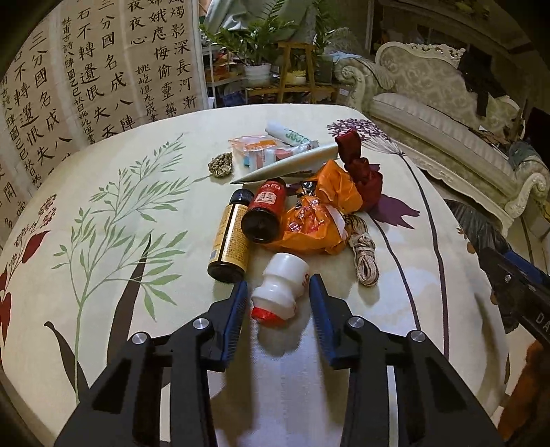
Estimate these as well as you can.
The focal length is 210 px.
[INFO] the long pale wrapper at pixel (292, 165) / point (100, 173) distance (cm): 30.2
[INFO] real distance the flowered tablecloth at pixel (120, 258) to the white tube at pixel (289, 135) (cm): 22.2
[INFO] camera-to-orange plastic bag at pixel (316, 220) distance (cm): 12.3
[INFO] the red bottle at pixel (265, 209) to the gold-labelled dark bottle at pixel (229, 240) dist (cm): 2.9
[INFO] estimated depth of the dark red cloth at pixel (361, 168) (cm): 15.6
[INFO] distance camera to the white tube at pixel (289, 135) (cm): 23.7
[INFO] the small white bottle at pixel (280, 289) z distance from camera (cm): 10.5
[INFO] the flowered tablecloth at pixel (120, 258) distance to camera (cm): 13.9
